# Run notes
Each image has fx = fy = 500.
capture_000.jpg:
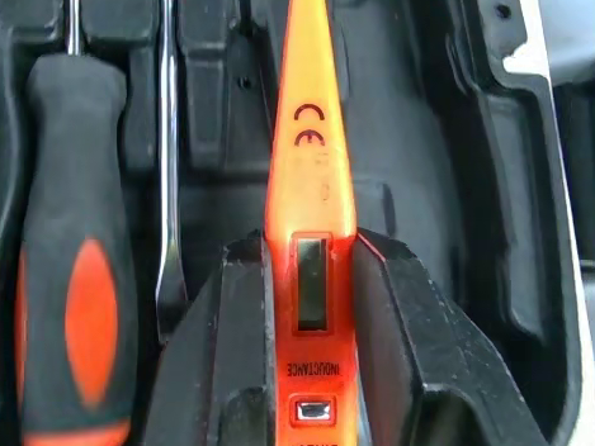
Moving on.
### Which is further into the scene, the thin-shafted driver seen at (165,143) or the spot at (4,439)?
the thin-shafted driver seen at (165,143)

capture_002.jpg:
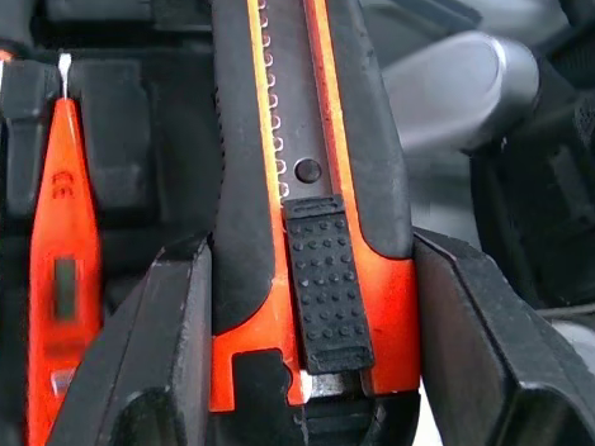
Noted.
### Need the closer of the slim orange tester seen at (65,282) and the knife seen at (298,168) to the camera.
the knife

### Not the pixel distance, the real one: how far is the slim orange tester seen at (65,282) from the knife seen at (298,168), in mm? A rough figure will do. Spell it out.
seventy millimetres

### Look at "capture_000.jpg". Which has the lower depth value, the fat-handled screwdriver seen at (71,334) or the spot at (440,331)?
the spot at (440,331)

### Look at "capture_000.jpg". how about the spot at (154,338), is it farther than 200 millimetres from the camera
nope

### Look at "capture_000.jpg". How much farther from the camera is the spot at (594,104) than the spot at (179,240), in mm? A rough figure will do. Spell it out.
two hundred sixty-five millimetres

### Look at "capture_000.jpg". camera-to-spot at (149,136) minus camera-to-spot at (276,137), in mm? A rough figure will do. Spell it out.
twenty-four millimetres

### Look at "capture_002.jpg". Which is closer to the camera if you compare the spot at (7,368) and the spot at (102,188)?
the spot at (7,368)

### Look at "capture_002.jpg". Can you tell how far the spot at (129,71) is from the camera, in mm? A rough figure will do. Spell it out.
one hundred fifty-eight millimetres

